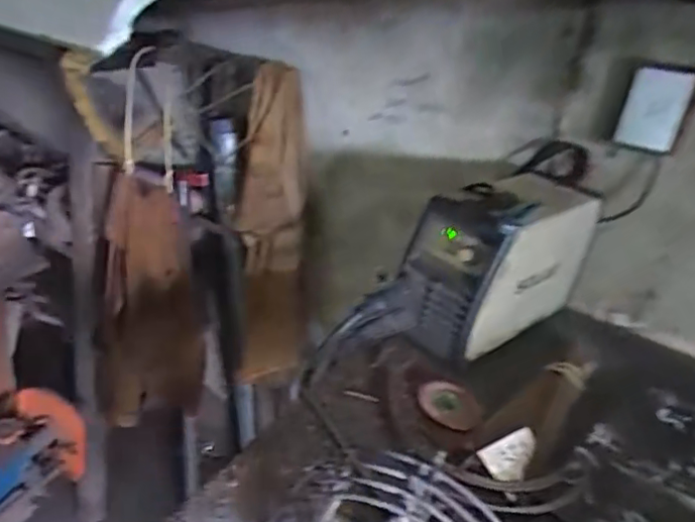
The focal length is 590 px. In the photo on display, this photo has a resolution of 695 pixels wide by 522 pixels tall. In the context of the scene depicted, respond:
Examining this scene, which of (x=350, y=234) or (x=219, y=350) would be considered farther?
(x=219, y=350)

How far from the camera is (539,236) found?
33.33 inches

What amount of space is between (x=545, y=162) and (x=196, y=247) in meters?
0.76

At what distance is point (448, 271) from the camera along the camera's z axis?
2.714 ft

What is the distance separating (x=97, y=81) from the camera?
0.93 m

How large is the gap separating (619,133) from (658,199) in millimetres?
127

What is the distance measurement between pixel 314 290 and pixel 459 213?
53.6cm

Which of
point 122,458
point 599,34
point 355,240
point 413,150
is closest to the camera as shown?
point 599,34

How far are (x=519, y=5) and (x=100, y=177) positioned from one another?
0.80 metres

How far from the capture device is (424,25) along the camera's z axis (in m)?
1.04

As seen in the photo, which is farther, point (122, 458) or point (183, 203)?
point (122, 458)

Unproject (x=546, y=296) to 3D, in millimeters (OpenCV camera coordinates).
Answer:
(312, 55, 983)

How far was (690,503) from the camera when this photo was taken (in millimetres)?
729

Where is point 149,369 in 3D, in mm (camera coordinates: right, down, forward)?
(-414, 226, 1199)

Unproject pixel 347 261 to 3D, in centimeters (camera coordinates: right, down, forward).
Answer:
(-0.3, -0.1, 135.2)

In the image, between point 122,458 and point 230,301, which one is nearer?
point 230,301

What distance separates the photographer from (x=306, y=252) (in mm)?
1187

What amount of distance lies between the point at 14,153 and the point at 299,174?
2.762ft

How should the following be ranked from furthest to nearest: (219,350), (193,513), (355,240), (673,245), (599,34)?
(219,350) > (355,240) > (673,245) > (599,34) > (193,513)

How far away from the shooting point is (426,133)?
1253mm

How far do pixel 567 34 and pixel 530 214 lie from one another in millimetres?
362

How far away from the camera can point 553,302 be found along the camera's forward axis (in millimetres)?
1014

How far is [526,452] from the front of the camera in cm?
73.7
